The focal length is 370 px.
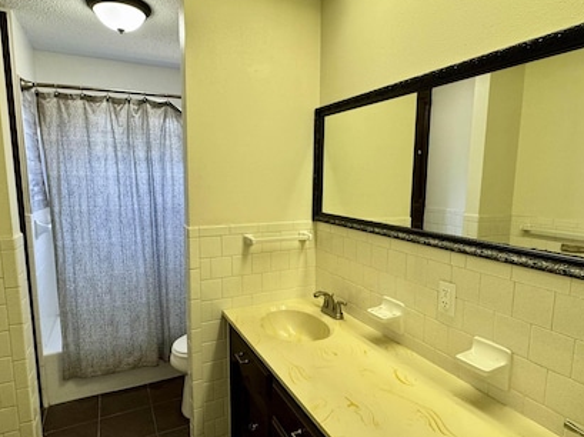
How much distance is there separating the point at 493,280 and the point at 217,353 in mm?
1374

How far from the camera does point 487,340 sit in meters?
1.15

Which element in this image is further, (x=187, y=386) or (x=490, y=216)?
(x=187, y=386)

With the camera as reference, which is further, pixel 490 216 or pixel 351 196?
pixel 351 196

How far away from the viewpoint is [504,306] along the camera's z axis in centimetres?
111

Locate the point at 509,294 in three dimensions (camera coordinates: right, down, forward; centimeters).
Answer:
(65, 23, 109)

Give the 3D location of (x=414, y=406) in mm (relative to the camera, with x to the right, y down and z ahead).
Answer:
(381, 582, 1116)

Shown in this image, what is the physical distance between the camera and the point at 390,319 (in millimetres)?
1479

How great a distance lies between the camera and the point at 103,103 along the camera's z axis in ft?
8.13

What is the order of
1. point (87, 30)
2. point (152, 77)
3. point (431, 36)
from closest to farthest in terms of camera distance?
point (431, 36), point (87, 30), point (152, 77)

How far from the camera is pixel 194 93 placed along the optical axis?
1728 millimetres

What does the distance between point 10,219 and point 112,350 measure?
141cm

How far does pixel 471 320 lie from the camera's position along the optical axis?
3.98ft

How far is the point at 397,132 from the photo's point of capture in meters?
1.57

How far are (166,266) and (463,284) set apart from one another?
211cm

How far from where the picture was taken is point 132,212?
2591mm

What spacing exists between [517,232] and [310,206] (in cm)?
116

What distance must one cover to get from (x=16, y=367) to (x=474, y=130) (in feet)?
6.56

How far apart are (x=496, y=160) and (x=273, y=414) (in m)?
1.23

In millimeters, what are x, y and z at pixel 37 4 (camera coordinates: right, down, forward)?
(-1357, -1138, 2025)

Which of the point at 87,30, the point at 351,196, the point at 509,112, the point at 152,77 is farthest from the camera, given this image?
the point at 152,77

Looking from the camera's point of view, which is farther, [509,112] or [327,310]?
[327,310]

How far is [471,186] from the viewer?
4.13 ft
